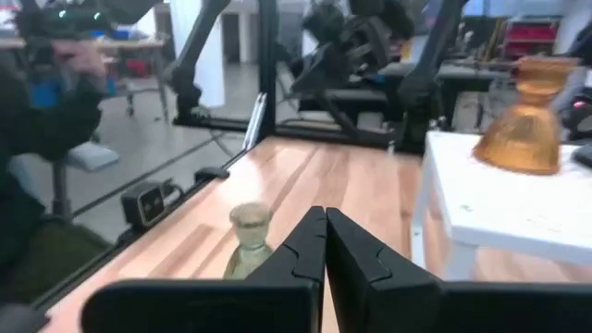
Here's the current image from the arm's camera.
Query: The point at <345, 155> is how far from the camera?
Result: 68.2 cm
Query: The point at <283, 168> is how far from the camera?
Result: 60.6 cm
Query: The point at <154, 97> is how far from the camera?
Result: 473.5 cm
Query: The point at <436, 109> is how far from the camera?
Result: 66.5 cm
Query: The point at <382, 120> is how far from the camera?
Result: 107.6 cm
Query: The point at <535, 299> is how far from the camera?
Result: 3.5 cm
